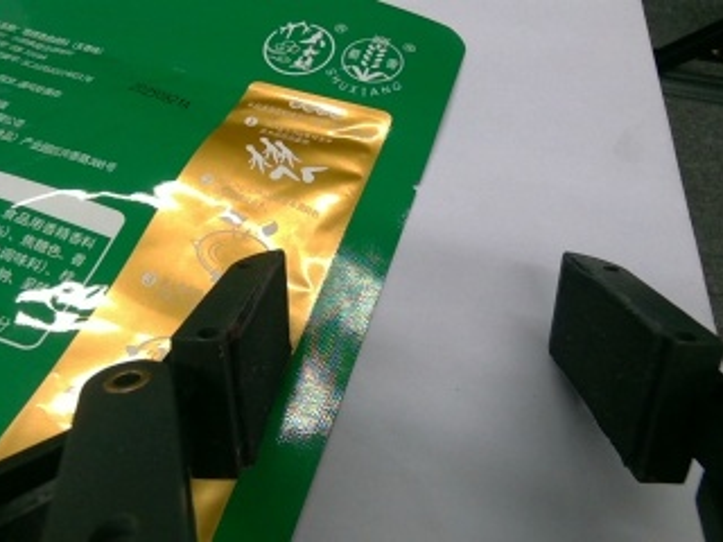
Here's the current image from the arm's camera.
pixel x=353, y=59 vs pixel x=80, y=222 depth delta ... 36 mm.
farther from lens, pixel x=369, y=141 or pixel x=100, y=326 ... Pixel x=369, y=141.
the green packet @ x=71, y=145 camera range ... 137 mm.
